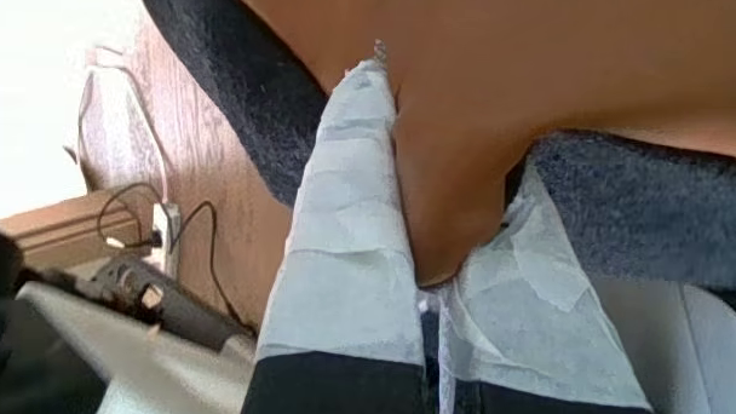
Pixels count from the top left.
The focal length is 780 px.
**How far away from the viewer does pixel (220, 211) sit (meters)? Return JSON.**
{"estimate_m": 1.42}

**How far is pixel (119, 157) away from pixel (113, 247) (meters)? Return JSON.**
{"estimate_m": 0.27}

**Could you estimate how far pixel (119, 157) is from the camera (meters)? Return JSON.**
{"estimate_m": 1.72}

**Please identify which of pixel (231, 212) and pixel (57, 141) is nearest the camera. Return JSON.**
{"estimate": "pixel (231, 212)"}

**If I'm looking through this camera, how far away is pixel (70, 90) (meters)? Return JSON.**
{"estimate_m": 1.85}

**Distance from camera to pixel (166, 210): does it exceed 3 metres? Return JSON.**
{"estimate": false}

**the depth at pixel (113, 247) (meters)? Return JSON.**
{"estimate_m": 1.53}

**Give me the direct distance from pixel (57, 141) to pixel (220, 211). (in meters) Return JSON.**
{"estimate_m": 0.82}

